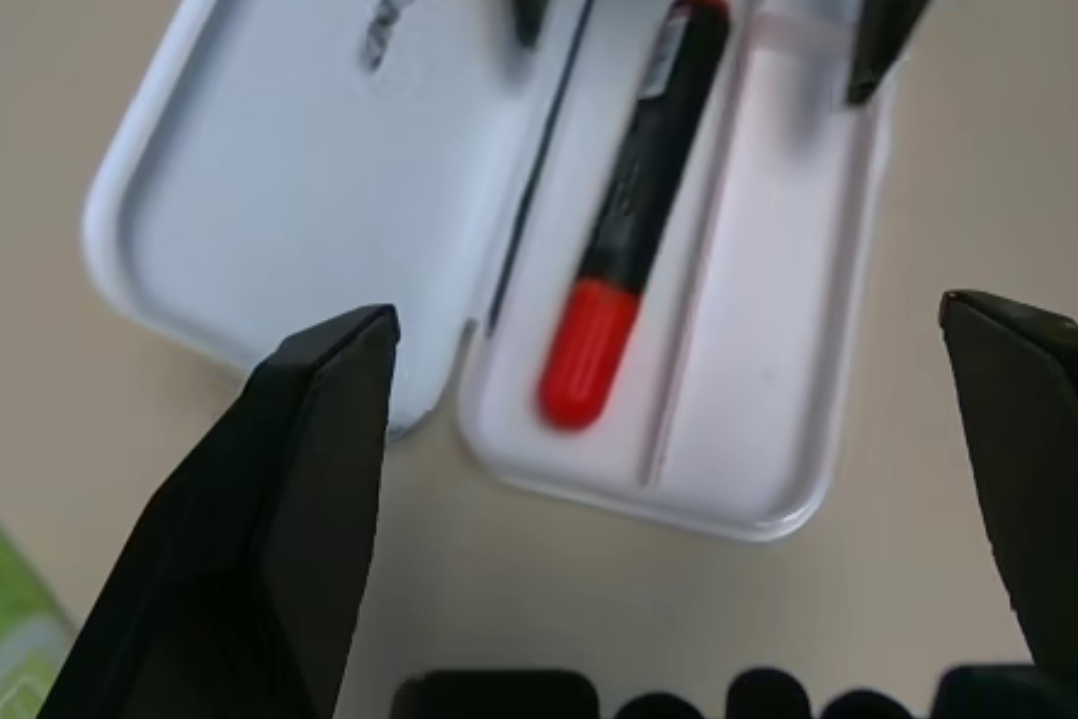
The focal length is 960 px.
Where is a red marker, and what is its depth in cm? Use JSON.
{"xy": [651, 161], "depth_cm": 24.1}
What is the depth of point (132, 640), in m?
0.07
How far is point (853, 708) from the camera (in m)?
0.06
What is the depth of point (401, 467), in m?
0.22
